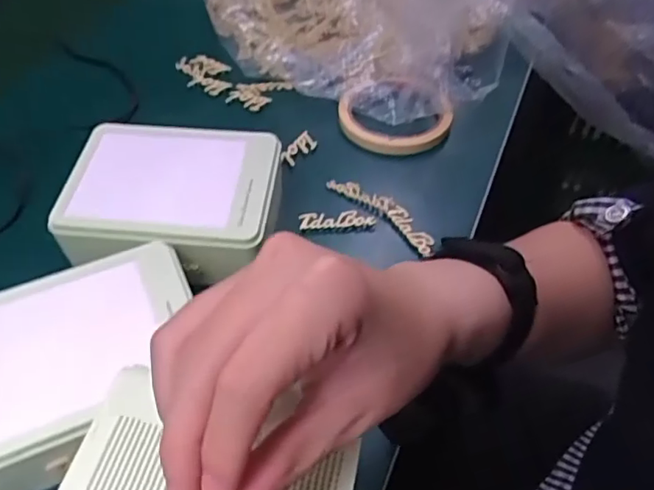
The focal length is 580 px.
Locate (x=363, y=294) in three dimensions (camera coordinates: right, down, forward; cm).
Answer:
(1.1, 1.5, 17.2)

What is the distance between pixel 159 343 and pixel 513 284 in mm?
163

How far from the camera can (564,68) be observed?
1.655ft

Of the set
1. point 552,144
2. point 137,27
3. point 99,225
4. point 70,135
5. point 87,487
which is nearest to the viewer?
point 87,487

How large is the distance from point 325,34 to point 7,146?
31.8 cm

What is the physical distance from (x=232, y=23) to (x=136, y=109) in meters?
0.135

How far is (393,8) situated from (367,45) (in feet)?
0.425

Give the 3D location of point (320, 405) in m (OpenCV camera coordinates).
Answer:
(-0.002, 0.051, 0.183)

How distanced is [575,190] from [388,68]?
653 millimetres

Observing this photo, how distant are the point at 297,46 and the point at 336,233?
9.44 inches

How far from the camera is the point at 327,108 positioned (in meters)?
0.506

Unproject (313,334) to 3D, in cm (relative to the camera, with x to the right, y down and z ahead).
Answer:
(-0.4, 2.5, 16.2)

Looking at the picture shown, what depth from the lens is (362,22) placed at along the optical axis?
53.6 cm

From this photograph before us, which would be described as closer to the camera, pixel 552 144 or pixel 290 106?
pixel 290 106

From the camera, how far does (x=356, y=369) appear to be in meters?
0.186

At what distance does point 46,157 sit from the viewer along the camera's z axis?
0.480 m

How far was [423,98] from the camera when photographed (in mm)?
489

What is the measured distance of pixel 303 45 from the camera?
0.569 meters

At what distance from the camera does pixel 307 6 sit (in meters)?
0.614

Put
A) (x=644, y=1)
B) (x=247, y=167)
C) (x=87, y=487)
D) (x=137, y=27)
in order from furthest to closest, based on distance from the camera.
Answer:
1. (x=137, y=27)
2. (x=644, y=1)
3. (x=247, y=167)
4. (x=87, y=487)

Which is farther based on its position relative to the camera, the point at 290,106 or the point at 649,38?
the point at 649,38

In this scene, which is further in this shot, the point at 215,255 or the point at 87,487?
the point at 215,255

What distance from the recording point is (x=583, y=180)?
3.375 feet
